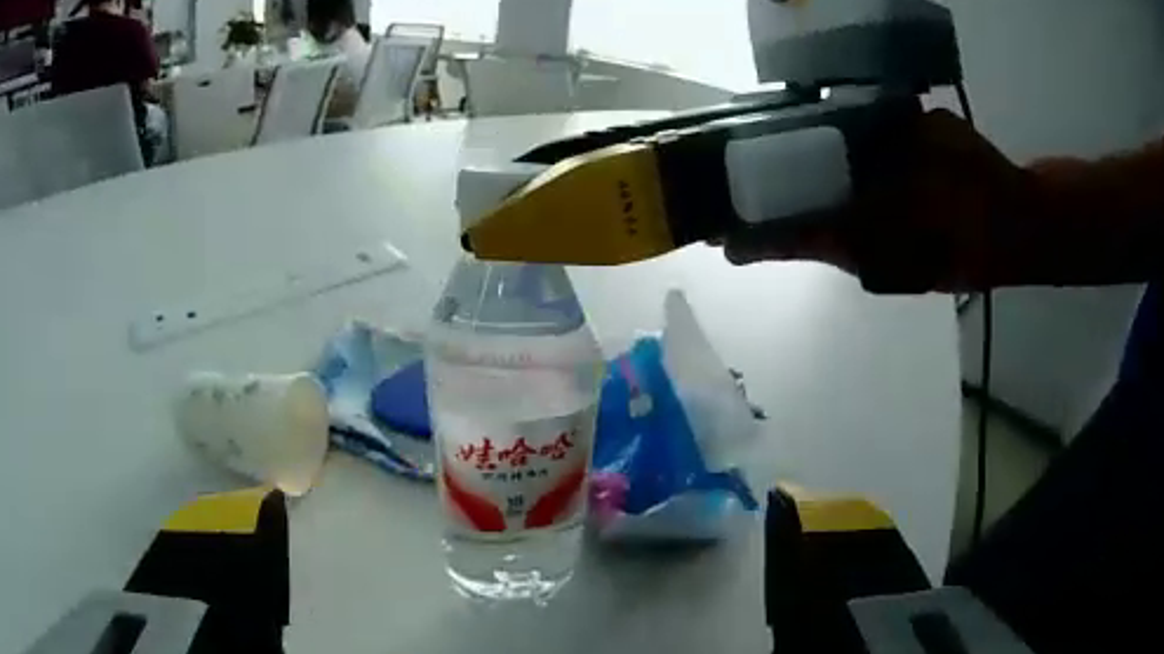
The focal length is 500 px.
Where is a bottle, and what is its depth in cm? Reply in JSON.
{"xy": [513, 351], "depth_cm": 13.8}
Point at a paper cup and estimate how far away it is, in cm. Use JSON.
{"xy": [257, 422], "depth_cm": 23.8}
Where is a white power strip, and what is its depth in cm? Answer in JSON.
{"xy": [168, 323], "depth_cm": 36.4}
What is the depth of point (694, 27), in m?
2.12
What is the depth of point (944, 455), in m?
0.30
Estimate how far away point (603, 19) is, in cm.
245.6
